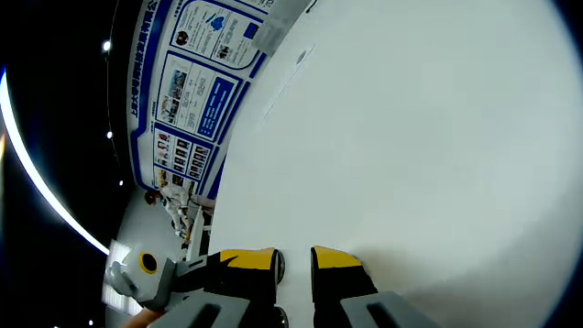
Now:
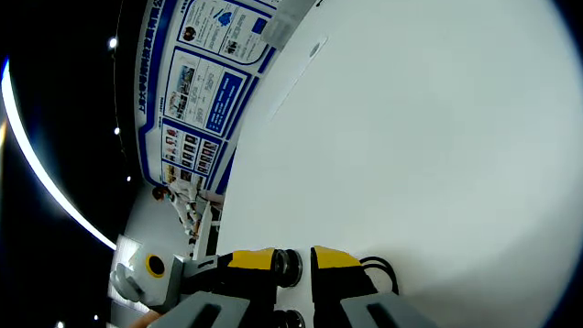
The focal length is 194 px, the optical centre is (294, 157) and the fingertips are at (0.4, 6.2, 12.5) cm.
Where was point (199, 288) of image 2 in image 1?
[194, 287]
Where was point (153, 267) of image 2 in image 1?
[146, 264]
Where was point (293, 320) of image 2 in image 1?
[278, 316]
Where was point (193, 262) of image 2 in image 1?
[185, 263]
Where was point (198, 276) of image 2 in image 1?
[191, 275]
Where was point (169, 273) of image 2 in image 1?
[161, 270]
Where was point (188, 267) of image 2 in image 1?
[180, 267]
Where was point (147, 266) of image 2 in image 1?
[140, 262]
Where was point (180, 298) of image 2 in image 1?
[171, 294]
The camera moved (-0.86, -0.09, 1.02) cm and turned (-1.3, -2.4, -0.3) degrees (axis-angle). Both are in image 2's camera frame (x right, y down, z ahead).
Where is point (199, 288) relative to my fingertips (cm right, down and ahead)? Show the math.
Same point in image 1: (194, 287)
Lens distortion: too large to triangulate
Depth by eye: about 18.0 cm
Right of the camera: about -11.9 cm
Down from the camera: about 16.3 cm
Offset = (right, down, depth) - fingertips = (-11.9, 16.3, 18.0) - (0.4, 6.2, 12.5) = (-12.3, 10.1, 5.5) cm
Is that point where the fingertips would close? no
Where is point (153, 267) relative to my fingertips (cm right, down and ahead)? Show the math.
Same point in image 1: (146, 264)
Lens distortion: too large to triangulate
Depth by eye: about 14.3 cm
Right of the camera: about -15.3 cm
Down from the camera: about 12.0 cm
Offset = (right, down, depth) - fingertips = (-15.3, 12.0, 14.3) - (0.4, 6.2, 12.5) = (-15.7, 5.8, 1.8) cm
Is that point where the fingertips would close? no
